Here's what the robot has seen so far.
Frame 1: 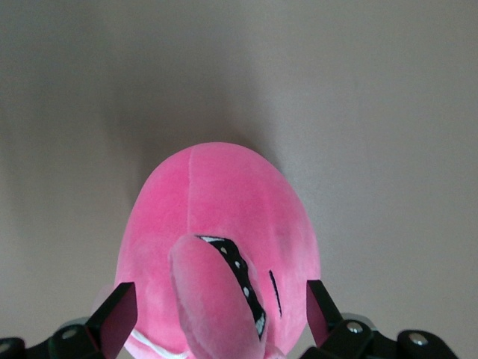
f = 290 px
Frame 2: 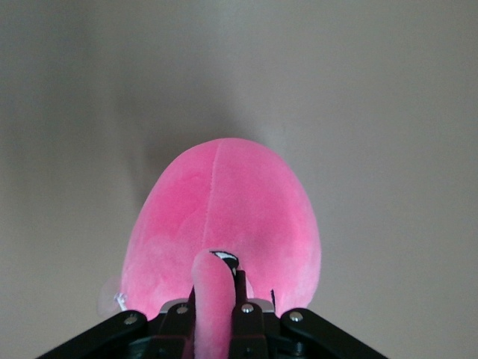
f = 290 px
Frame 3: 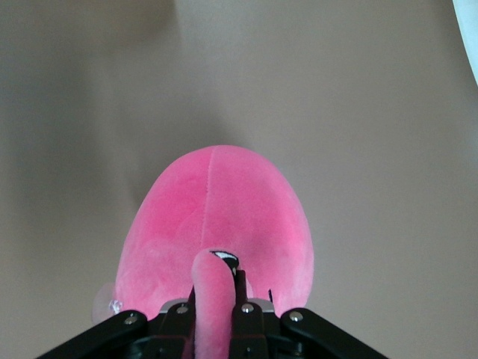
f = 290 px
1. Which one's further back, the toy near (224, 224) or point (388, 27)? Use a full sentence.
Comparing how far the toy near (224, 224) and point (388, 27) are from the camera, the farther is point (388, 27).
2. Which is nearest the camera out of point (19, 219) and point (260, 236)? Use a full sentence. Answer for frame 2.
In the comparison between point (19, 219) and point (260, 236), the closer to the camera is point (260, 236).
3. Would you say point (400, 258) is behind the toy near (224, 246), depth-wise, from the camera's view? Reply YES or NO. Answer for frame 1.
YES.
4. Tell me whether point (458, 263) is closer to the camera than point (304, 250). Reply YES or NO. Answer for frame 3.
NO.
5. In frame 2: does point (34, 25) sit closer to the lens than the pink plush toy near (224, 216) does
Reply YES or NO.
NO.
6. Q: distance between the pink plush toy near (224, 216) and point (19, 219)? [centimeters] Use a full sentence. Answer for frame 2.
Measured in 3D, the distance from the pink plush toy near (224, 216) to point (19, 219) is 28.3 centimeters.
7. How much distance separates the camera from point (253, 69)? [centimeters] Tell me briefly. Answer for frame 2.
Point (253, 69) appears at a camera distance of 33.7 centimeters.
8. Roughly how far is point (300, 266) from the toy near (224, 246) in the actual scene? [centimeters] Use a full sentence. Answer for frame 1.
Measured in 3D, the distance from point (300, 266) to the toy near (224, 246) is 6.3 centimeters.
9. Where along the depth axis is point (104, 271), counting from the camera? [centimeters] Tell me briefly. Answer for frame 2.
The camera depth at point (104, 271) is 34.2 centimeters.
